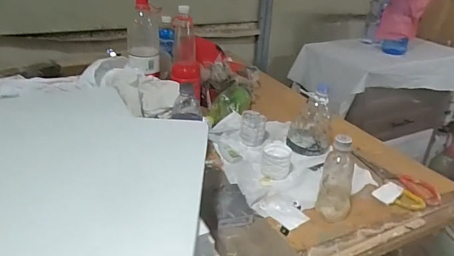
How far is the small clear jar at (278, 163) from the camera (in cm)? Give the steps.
Endpoints: (276, 141), (276, 180)
Physical span ~ 8.6 cm
Span in the image = 180 - 141 = 39 px
Focal length ~ 370 px
Distance = focal length * physical span / span in the image = 370 * 8.6 / 39 = 81.6 cm
